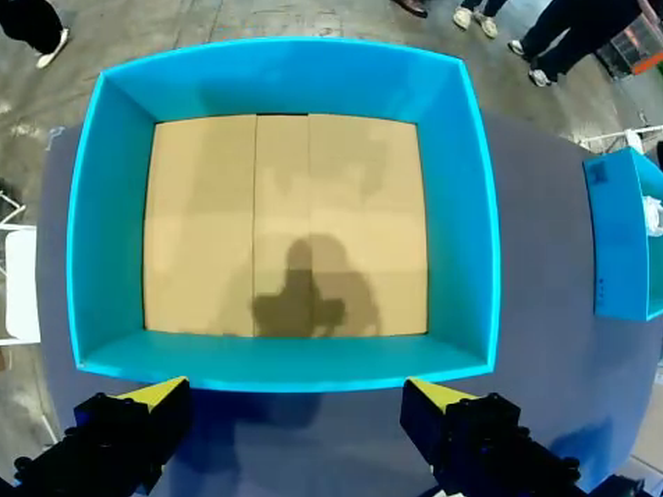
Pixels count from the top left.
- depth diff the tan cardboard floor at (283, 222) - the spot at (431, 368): 118 millimetres
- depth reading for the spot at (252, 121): 344 millimetres
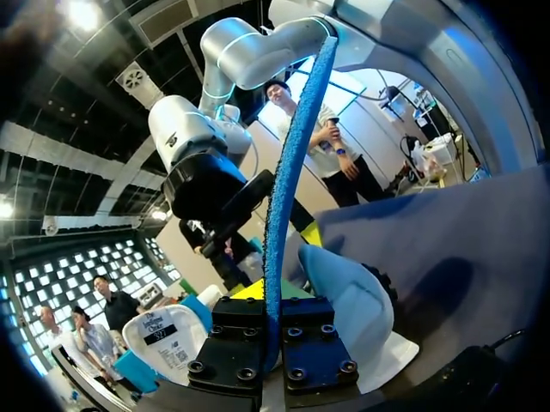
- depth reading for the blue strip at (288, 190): 65 millimetres
